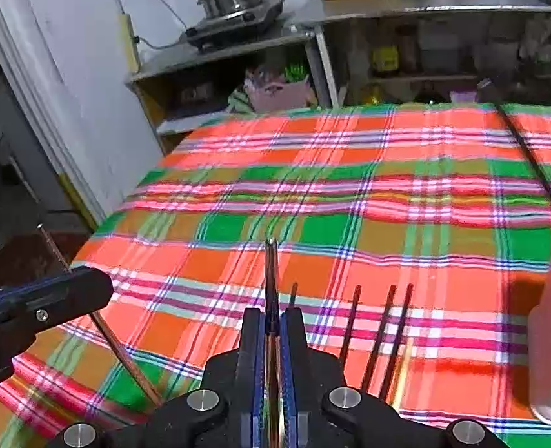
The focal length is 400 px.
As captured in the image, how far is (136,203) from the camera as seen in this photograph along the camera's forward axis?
51.3 centimetres

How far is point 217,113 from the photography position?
1.430 m

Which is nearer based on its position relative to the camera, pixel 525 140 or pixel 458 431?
pixel 458 431

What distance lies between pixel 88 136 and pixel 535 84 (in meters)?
1.573

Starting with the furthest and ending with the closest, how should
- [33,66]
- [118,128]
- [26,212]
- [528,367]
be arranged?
[26,212]
[118,128]
[33,66]
[528,367]

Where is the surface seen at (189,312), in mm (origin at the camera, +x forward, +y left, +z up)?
(340, 76, -78)

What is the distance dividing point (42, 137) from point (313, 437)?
149.5 centimetres

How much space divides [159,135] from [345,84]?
76.0cm

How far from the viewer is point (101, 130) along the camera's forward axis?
1299 mm

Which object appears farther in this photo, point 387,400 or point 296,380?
point 387,400

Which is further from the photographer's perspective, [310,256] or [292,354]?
[310,256]

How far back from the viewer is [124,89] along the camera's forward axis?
1345mm

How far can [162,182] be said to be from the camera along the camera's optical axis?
53.8 cm

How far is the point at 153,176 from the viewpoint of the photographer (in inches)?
22.60

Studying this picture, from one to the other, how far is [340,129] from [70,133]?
103.8cm

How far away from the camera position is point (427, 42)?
1.304 m

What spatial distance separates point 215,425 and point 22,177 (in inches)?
96.11

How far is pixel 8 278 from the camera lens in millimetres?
1743

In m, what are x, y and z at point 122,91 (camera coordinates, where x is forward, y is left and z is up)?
(1.341, 0.563, 0.491)

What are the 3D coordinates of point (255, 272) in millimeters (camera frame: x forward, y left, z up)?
(355, 18, -43)

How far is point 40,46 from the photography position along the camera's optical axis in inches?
40.23

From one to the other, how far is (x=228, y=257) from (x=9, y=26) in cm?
117.4

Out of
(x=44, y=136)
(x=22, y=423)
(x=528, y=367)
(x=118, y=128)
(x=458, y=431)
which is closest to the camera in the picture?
(x=458, y=431)
